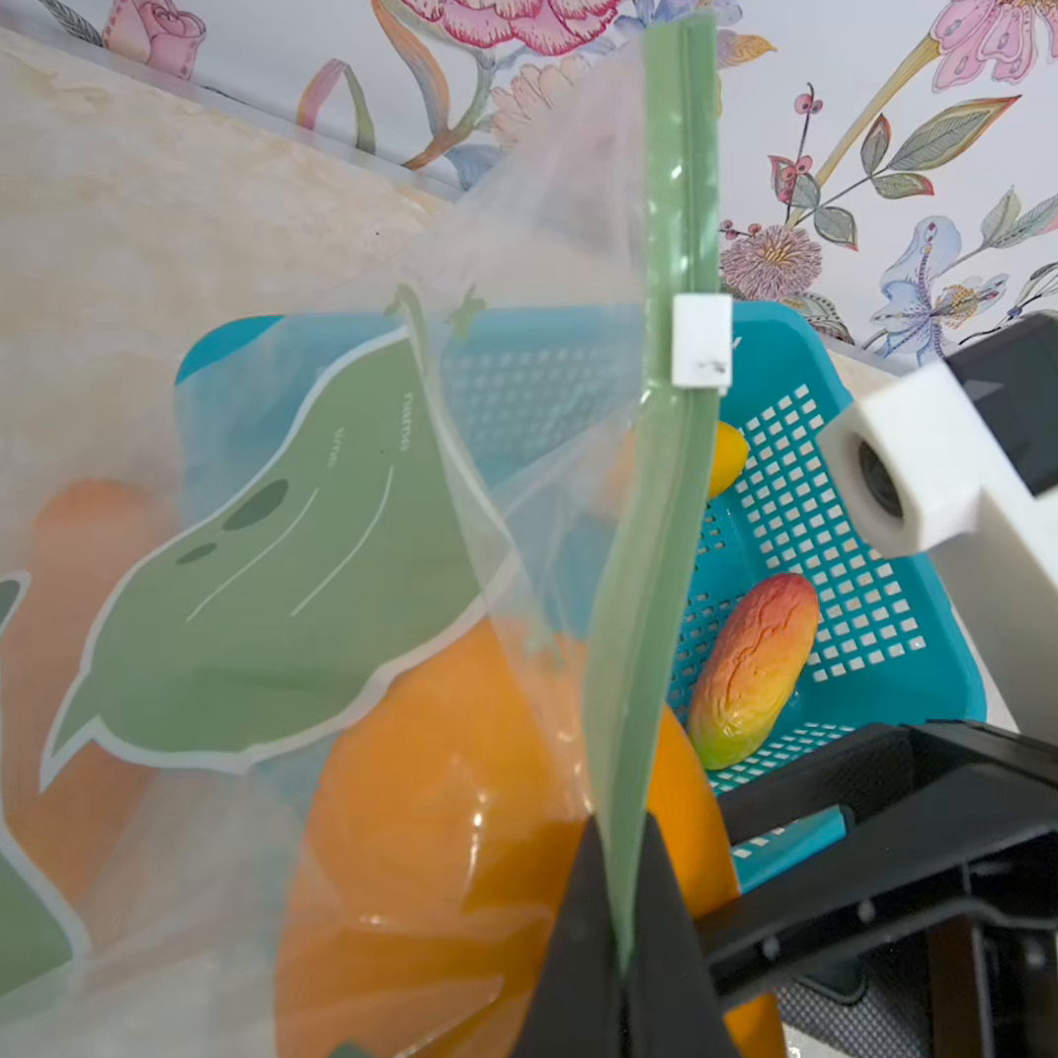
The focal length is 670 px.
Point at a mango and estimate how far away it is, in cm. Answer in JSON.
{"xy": [767, 637], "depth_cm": 37.4}
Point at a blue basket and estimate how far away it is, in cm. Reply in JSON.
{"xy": [892, 662], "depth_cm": 39.3}
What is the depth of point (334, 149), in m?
0.441
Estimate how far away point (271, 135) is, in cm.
41.1
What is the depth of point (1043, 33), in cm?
41.0
